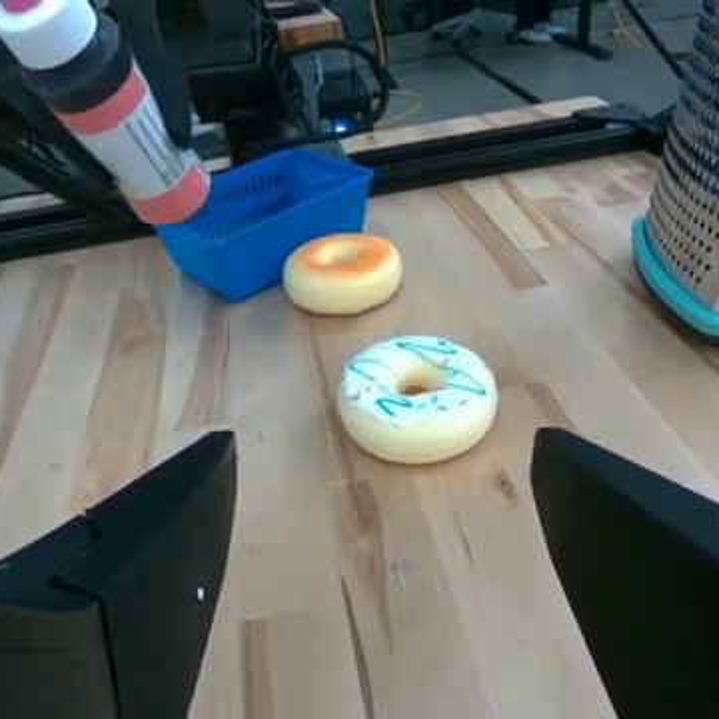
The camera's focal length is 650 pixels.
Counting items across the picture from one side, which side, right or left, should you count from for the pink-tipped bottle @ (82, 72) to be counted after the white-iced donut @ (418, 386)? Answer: right
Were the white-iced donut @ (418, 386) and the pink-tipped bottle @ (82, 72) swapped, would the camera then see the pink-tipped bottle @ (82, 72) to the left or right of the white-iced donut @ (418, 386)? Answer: right
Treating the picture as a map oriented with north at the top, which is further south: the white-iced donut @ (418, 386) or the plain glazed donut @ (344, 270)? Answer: the white-iced donut
